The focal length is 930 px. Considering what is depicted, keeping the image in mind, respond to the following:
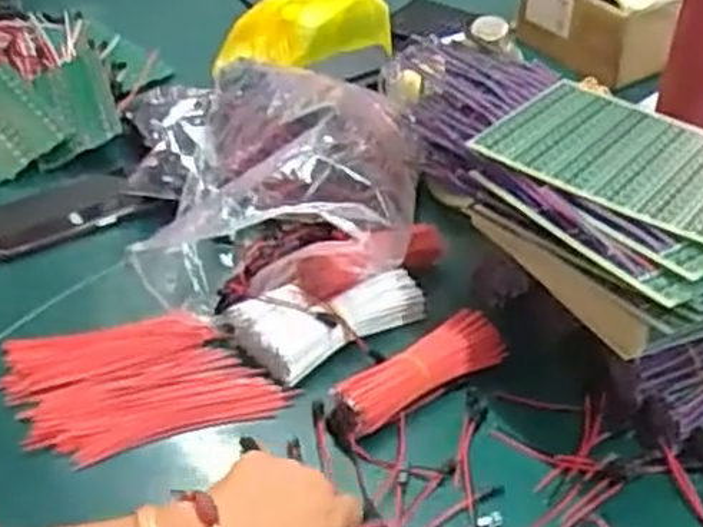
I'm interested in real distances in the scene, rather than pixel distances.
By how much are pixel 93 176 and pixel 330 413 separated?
1.244 ft

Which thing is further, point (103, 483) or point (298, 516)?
point (103, 483)

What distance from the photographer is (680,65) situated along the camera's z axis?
960 millimetres

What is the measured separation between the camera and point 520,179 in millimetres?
669

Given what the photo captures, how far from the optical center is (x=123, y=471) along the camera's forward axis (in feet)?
2.11

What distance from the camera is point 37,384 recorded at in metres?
0.69

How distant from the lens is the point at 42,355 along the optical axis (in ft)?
2.32

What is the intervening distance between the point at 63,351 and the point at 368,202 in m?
0.26

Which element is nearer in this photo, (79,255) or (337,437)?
(337,437)

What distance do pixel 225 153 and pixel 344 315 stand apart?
202mm

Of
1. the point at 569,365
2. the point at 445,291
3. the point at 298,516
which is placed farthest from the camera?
the point at 445,291

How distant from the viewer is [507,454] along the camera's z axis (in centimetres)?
66.3

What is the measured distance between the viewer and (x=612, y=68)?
110.2cm

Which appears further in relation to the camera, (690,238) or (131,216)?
(131,216)

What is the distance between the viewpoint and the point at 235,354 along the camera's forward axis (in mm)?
733

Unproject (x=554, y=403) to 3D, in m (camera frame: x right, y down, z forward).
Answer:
(0.153, 0.105, 0.700)

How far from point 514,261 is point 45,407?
1.210ft

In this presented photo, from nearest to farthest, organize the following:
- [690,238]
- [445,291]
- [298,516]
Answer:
[298,516] < [690,238] < [445,291]

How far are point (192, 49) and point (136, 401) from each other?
775 mm

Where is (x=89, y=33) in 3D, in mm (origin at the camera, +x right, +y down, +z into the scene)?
(-308, -270, 1098)

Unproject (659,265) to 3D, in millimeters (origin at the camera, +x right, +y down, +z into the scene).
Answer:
(200, 1, 603)

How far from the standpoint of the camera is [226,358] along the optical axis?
0.72m

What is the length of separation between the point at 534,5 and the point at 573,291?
581 mm
